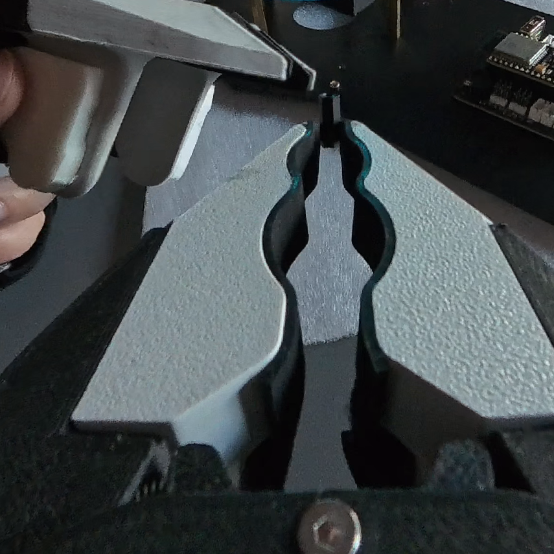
**Question:** What is the distance between the camera and the point at (490, 402)?
**Answer:** Maybe 7 centimetres.

**Question:** Report the depth value at the point at (52, 66).
**Answer:** It's 14 centimetres away.

**Question:** Could you tell me how far apart the point at (135, 522) and the point at (221, 296) really are?
**Answer:** Roughly 3 centimetres.

**Question:** what depth is the point at (383, 440) at
**Answer:** I'd say 17 centimetres.

**Question:** So how much further back is the point at (131, 80) than the point at (413, 199), then?
**Answer:** Around 4 centimetres deeper.

